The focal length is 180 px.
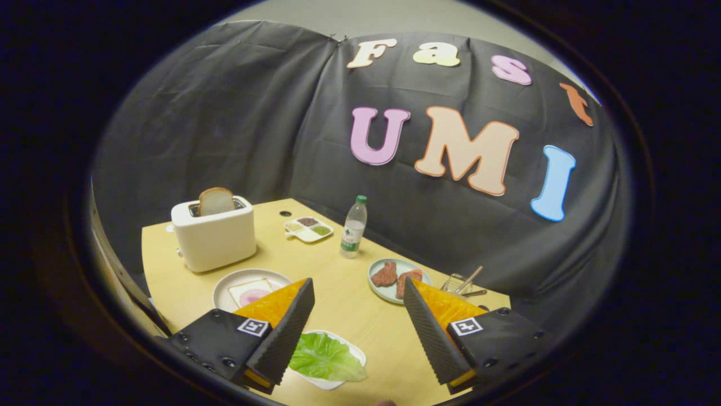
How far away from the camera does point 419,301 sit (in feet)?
0.334

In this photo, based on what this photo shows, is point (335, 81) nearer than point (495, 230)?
No

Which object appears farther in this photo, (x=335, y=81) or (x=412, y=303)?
(x=335, y=81)

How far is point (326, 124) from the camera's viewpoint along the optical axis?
865 millimetres

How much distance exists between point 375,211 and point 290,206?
0.430 metres

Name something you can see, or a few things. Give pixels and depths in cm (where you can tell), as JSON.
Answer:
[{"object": "white tray", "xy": [328, 384]}, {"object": "water bottle", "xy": [353, 226]}, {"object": "white toaster", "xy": [213, 237], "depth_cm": 31.3}, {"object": "white plate", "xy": [225, 283], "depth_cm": 29.4}, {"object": "table", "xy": [344, 299], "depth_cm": 42.1}, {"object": "leafy greens", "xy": [324, 357]}]

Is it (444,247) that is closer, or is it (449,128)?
(449,128)

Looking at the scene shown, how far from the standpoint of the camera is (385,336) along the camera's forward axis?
32.2 cm

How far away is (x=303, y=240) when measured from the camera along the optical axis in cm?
60.6

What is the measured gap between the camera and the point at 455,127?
0.549 meters

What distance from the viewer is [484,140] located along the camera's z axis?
50.6cm

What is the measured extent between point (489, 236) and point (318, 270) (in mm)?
606

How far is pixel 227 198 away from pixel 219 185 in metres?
0.568

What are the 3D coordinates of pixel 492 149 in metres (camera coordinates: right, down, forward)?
(0.440, -0.241, 0.498)

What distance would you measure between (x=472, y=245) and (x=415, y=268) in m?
0.250

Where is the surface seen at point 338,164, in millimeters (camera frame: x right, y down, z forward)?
(-135, -258, 876)

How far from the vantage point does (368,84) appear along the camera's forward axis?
69.5 cm

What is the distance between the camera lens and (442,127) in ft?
1.889
